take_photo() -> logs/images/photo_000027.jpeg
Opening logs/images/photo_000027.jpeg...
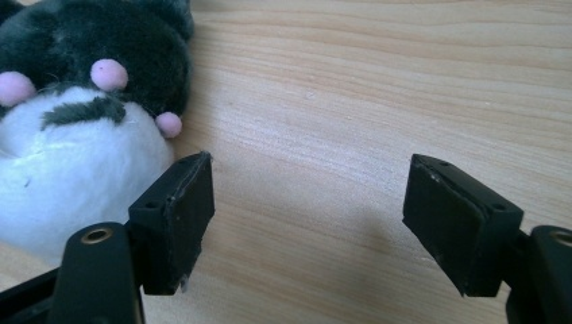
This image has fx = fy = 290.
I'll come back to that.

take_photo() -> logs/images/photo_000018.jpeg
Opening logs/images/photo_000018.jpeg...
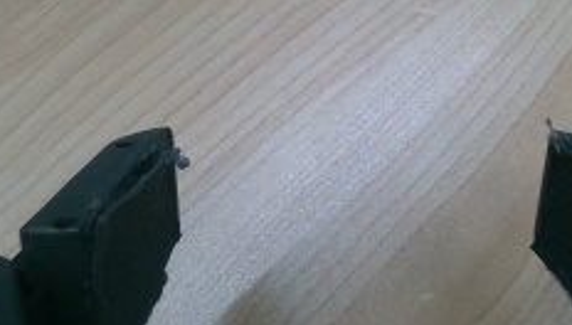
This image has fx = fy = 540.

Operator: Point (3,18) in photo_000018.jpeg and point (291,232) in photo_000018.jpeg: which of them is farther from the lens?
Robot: Point (3,18) in photo_000018.jpeg
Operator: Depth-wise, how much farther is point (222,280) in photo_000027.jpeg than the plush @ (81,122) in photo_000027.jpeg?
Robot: 1.1 inches
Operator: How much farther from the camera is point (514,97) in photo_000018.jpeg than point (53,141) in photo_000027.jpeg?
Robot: 2.4 inches
